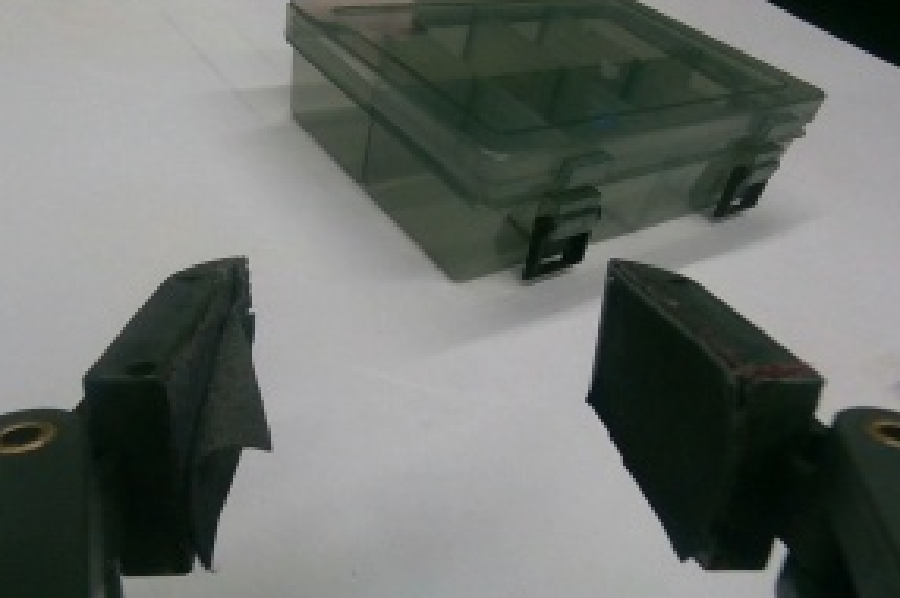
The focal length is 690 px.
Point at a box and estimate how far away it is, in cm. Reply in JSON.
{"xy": [564, 149], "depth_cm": 21.6}
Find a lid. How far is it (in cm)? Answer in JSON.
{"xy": [527, 83], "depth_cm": 27.8}
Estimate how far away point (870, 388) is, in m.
0.24
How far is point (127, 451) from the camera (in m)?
0.08
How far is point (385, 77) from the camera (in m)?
0.23
